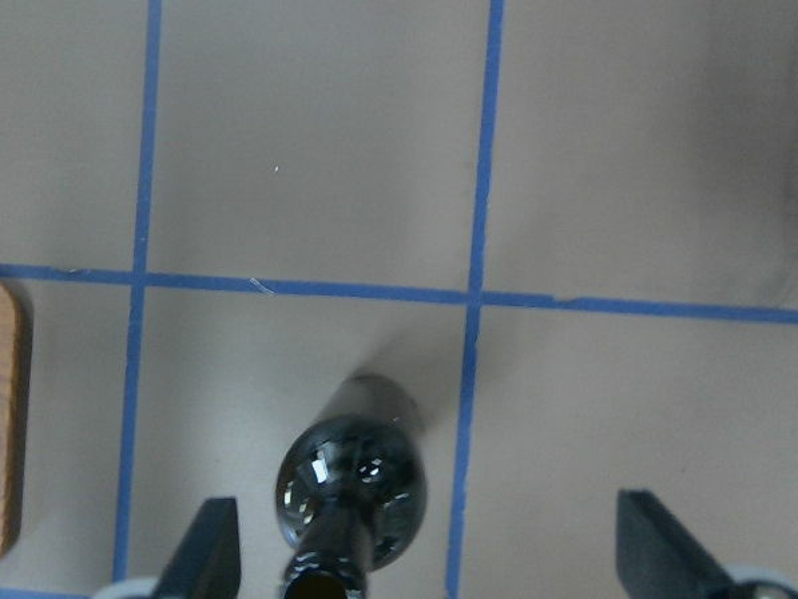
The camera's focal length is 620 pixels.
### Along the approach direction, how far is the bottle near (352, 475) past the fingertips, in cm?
10.9 centimeters ahead.

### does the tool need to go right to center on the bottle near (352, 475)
No

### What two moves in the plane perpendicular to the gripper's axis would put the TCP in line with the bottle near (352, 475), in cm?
Move the gripper 2.3 centimeters left and 4.1 centimeters down.

